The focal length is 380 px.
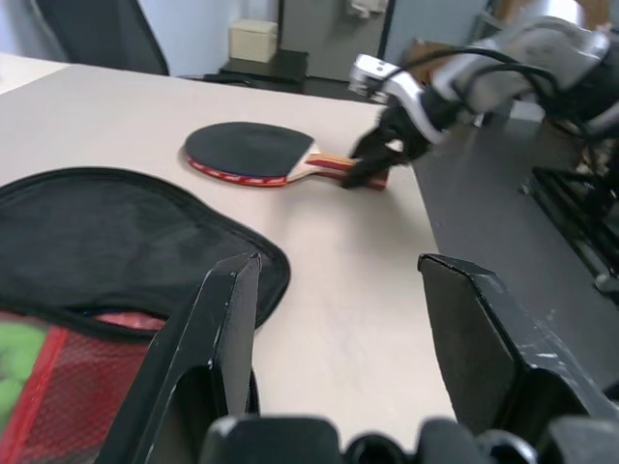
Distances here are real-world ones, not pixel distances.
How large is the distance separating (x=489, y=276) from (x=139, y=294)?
0.804 ft

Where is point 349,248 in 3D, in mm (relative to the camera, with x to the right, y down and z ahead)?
(37, 14, 351)

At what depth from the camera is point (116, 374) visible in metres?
0.22

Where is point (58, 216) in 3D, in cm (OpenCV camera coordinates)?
(-21.6, -1.6, 32.7)

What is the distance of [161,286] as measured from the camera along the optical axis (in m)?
0.28

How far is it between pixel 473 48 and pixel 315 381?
307mm

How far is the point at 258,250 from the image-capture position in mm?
326

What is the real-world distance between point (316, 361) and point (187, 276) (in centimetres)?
11.4

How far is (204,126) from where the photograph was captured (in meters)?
0.54

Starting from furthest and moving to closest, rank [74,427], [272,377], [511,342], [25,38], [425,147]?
[25,38]
[425,147]
[272,377]
[74,427]
[511,342]

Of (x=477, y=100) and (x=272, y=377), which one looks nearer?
(x=272, y=377)

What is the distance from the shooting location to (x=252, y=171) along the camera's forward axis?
1.404 ft

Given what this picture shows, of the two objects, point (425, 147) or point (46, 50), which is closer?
point (425, 147)

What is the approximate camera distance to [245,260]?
3.57 inches

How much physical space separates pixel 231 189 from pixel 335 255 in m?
0.14

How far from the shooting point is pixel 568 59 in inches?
11.82

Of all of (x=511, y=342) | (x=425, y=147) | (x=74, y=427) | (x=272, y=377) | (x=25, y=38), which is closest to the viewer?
(x=511, y=342)

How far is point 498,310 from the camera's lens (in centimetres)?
7.0

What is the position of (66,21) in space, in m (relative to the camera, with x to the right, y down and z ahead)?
(-0.519, -0.457, 0.808)

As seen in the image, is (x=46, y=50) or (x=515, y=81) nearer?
(x=515, y=81)

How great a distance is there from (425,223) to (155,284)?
0.27 metres

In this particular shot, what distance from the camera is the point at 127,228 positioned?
0.32 m

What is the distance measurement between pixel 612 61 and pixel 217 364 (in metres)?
0.38
